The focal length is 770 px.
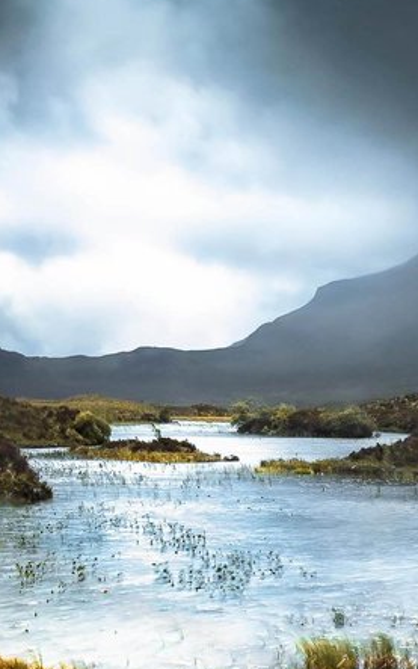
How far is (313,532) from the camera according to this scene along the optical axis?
26.3 m

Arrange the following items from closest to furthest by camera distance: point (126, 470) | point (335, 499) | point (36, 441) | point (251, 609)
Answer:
point (251, 609)
point (335, 499)
point (126, 470)
point (36, 441)

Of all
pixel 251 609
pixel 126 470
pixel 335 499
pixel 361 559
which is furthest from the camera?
pixel 126 470

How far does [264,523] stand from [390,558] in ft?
23.9

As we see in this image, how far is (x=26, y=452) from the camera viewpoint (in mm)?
64173

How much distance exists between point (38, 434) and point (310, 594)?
196ft

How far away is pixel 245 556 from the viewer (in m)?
21.4

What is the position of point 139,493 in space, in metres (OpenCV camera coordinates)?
(-3.49, 7.91, 38.34)

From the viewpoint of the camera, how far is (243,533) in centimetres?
2579

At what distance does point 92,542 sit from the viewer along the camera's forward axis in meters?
23.1

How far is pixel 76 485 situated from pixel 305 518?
1492 cm

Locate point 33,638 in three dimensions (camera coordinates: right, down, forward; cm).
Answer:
(-294, 508, 1291)

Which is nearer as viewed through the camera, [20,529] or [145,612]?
[145,612]

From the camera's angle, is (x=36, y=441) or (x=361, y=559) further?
(x=36, y=441)

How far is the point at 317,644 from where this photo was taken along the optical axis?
39.7 ft

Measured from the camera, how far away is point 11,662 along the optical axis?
422 inches

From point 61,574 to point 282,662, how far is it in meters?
7.61

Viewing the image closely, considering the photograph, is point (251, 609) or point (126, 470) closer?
point (251, 609)

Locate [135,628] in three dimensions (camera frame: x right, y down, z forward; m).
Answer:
(-1.32, 5.19, 13.70)

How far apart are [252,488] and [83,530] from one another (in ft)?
57.6

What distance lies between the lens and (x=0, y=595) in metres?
15.8

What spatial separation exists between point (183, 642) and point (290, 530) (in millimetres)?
14079

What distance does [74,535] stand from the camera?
2435 cm
